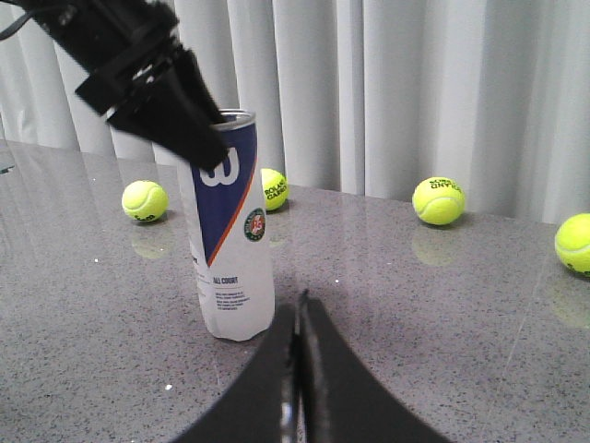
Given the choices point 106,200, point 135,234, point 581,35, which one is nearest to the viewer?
point 581,35

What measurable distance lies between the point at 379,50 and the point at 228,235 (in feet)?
1.327

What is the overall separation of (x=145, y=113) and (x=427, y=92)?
473 millimetres

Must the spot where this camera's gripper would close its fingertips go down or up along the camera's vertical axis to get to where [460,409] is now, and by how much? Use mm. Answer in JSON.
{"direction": "down", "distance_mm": 115}

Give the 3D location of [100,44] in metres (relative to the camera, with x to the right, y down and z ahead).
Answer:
(-0.121, -0.104, 0.288)

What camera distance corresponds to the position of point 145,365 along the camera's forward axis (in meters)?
0.409

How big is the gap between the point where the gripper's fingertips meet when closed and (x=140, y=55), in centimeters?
23.9

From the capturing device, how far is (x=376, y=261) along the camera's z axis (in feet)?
1.806

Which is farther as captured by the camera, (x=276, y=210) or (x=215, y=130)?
(x=276, y=210)

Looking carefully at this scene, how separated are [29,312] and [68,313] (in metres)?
0.048

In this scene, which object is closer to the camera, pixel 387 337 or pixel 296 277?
pixel 387 337

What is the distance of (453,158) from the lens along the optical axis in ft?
2.155

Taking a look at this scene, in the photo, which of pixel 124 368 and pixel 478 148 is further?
pixel 478 148

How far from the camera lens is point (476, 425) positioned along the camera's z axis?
1.064 feet

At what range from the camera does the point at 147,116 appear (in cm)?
30.2

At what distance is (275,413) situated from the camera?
68 millimetres

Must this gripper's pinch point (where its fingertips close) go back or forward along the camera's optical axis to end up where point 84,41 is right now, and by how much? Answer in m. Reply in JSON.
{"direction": "forward", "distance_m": 0.171}

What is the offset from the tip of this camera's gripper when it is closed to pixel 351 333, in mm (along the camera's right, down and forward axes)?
(53, 83, 312)

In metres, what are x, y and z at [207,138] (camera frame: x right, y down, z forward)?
(-0.059, -0.050, 0.318)

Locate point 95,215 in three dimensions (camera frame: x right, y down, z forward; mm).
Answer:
(-329, 8, 765)

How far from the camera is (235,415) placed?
2.68 inches

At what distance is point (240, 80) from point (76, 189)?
0.397 metres

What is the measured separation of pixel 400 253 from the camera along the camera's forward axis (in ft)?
1.856

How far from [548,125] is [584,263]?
21.1cm

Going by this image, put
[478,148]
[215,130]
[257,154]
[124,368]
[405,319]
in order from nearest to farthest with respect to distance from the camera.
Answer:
1. [215,130]
2. [257,154]
3. [124,368]
4. [405,319]
5. [478,148]

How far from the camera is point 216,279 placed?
0.398 metres

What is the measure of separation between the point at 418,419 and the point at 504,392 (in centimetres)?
33.7
